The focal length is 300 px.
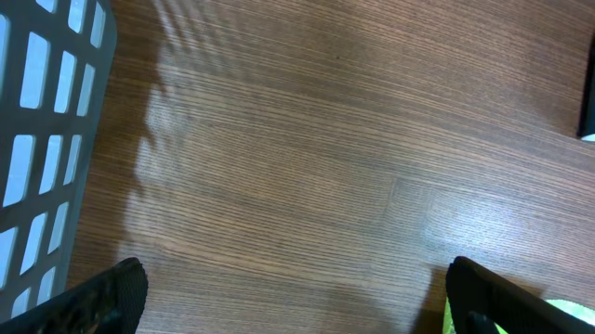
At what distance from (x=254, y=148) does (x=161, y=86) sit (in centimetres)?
7.8

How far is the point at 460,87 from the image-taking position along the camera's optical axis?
0.808 ft

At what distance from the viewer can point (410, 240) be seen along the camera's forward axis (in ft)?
0.819

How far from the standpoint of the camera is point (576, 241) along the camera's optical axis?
278 millimetres

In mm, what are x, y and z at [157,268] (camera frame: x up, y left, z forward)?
(-74, 103, 219)

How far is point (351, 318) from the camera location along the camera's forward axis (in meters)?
0.247

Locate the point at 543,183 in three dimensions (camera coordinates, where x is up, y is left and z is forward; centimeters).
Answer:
(-1.4, -21.9, 26.7)

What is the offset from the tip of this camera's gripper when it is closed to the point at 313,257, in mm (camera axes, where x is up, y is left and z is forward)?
(-37, -13, 142)

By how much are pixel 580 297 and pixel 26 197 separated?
431 mm

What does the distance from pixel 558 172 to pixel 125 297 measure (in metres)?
0.338

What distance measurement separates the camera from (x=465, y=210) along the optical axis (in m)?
0.256

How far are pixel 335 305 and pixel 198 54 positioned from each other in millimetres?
219

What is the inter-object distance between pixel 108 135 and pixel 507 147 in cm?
31.6

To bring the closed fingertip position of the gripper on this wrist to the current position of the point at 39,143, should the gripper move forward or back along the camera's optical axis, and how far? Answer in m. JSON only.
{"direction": "forward", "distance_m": 0.040}

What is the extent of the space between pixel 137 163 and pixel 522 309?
222 millimetres

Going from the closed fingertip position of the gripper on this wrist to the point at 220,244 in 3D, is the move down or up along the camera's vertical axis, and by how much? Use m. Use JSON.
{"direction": "down", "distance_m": 0.024}

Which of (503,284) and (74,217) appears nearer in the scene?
(503,284)

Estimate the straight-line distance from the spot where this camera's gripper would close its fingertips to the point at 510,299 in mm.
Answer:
56

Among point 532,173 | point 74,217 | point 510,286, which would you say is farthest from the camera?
point 532,173

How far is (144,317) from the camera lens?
0.721 ft

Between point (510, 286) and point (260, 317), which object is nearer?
point (510, 286)

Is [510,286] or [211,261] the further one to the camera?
[211,261]

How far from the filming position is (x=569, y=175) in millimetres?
271

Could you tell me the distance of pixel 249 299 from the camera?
23.1 centimetres

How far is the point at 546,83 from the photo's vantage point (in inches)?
10.21

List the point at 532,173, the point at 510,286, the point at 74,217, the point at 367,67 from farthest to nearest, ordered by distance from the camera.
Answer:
1. the point at 532,173
2. the point at 367,67
3. the point at 74,217
4. the point at 510,286

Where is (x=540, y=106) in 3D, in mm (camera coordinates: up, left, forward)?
(54, -211, 260)
